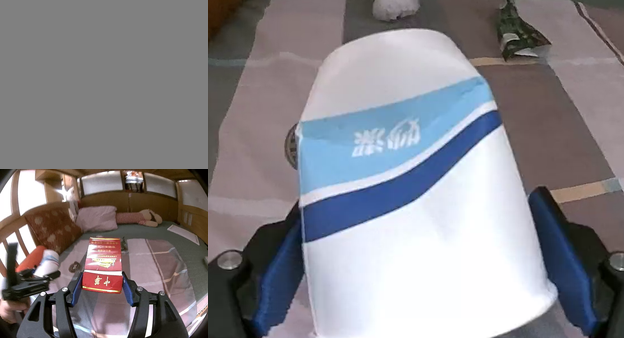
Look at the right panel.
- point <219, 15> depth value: 15.6 in.
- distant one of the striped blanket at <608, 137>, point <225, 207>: The striped blanket at <608, 137>.
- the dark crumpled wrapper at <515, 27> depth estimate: 16.7 in.
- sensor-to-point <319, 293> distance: 3.0 in.
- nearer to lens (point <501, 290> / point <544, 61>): Point <501, 290>.
